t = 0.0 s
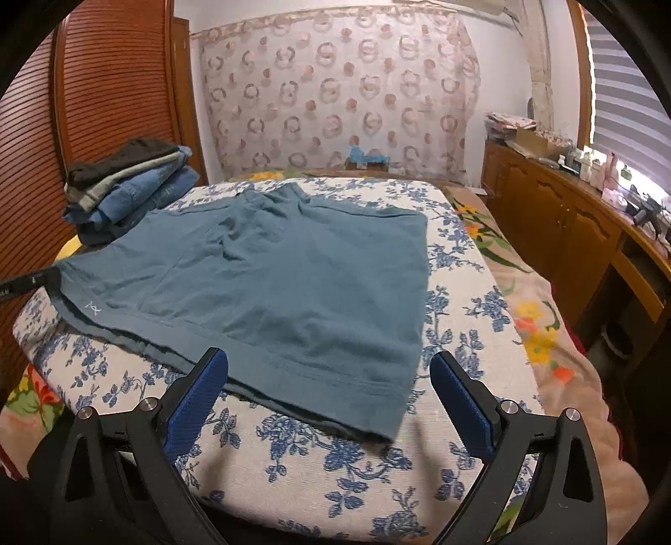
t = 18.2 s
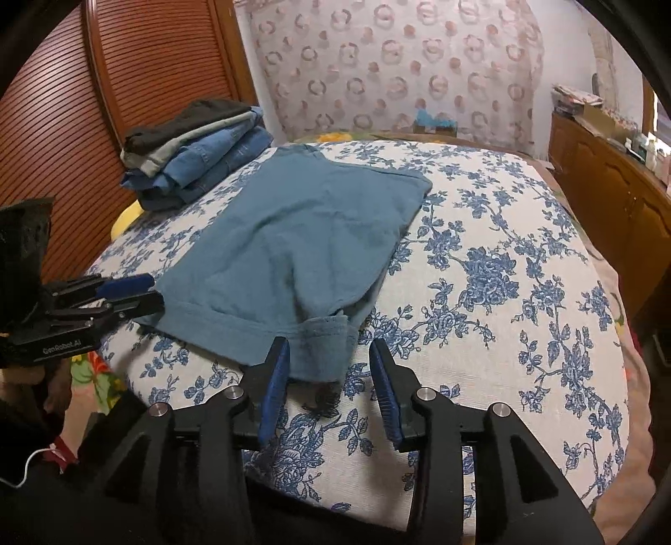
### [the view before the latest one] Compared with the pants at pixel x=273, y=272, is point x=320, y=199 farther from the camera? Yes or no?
Yes

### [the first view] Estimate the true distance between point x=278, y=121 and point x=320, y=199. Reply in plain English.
Roughly 194.7 cm.

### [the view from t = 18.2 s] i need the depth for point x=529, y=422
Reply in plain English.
It's 9.3 cm away.

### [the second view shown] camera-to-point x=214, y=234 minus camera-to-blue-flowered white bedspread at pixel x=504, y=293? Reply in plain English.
It's 8.7 cm deeper.

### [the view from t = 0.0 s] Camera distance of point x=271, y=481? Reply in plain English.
Maybe 9.9 cm.

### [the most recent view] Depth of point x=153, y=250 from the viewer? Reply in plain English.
28.5 cm from the camera.

